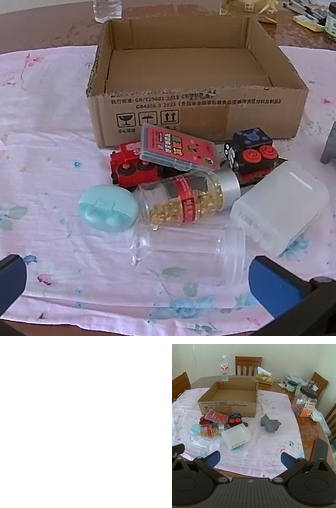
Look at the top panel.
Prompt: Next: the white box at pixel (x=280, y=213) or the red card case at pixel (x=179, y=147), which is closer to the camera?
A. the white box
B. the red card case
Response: A

